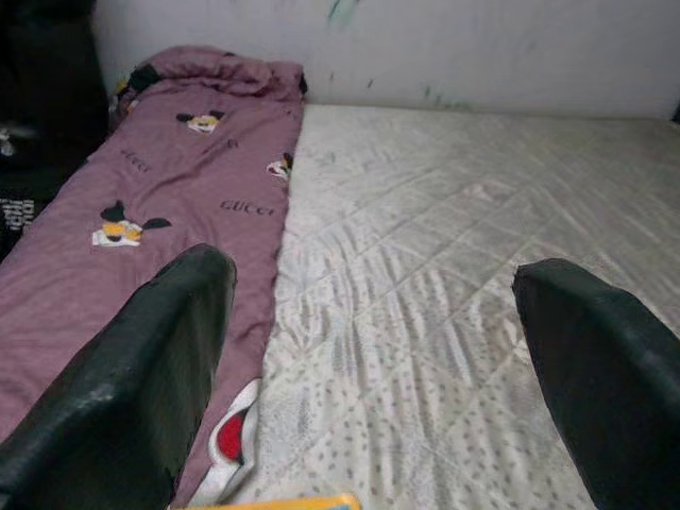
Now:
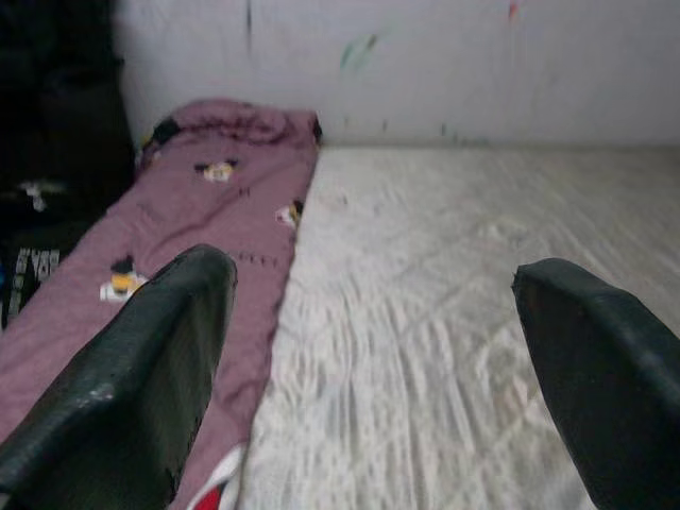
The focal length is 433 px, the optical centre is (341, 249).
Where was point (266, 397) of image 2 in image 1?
[273, 338]
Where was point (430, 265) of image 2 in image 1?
[421, 219]
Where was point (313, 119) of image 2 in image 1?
[300, 73]
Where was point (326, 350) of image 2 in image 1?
[328, 295]
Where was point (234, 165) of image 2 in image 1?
[219, 116]
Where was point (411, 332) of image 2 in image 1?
[408, 280]
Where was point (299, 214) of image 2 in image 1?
[289, 167]
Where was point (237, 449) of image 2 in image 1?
[253, 383]
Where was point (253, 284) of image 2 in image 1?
[251, 233]
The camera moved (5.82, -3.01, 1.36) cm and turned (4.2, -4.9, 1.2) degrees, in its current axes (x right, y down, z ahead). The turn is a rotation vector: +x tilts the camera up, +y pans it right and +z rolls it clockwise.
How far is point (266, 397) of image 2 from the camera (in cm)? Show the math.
In image 1: (273, 338)
Lens distortion: small
Corrected for the turn = (273, 338) rotated by (-4.2, 4.9, -1.2) degrees = (312, 372)
Disparity in x = 312 - 266 = 46 px
Pixels from centre = 312 - 341 = -29 px
Depth = (focal length × move right - pixels from centre × move ahead) / disparity = (433 × 5.82 - (-29) × 1.36) / 46 = (2520.06 - (-39.44)) / 46 = 2559.5 / 46 = 55.6 cm
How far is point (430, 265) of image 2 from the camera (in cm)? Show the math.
In image 1: (421, 219)
Lens distortion: small
Corrected for the turn = (421, 219) rotated by (-4.2, 4.9, -1.2) degrees = (459, 248)
Disparity in x = 459 - 430 = 29 px
Pixels from centre = 459 - 341 = 118 px
Depth = (focal length × move right - pixels from centre × move ahead) / disparity = (433 × 5.82 - 118 × 1.36) / 29 = (2520.06 - 160.48) / 29 = 2359.58 / 29 = 81.4 cm
